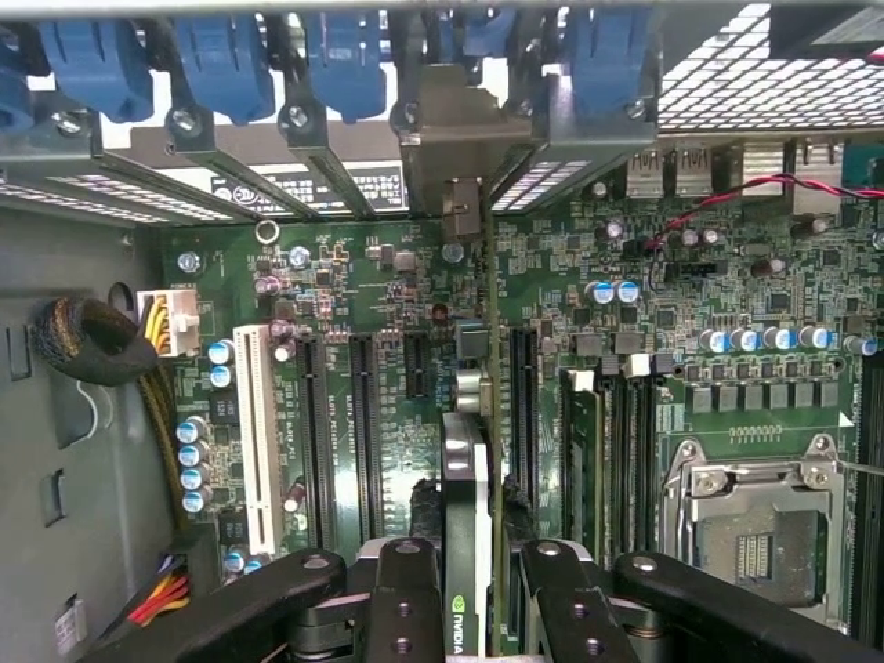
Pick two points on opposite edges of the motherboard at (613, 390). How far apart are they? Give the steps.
True size ~ 26.6 cm
Edge pixels: (200, 355), (860, 412)
Size in the image = sqrt((860 - 200)**2 + (412 - 355)**2) = 662 px
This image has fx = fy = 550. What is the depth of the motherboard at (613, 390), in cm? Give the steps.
Distance from the camera = focal length * true size / size in the image = 550 * 26.6 / 662 = 22.1 cm
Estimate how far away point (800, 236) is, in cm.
20.9
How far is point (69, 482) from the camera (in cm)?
15.9
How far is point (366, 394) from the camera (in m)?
0.211
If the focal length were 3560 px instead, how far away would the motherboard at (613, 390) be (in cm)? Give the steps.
Distance from the camera = focal length * true size / size in the image = 3560 * 26.6 / 662 = 143.0 cm
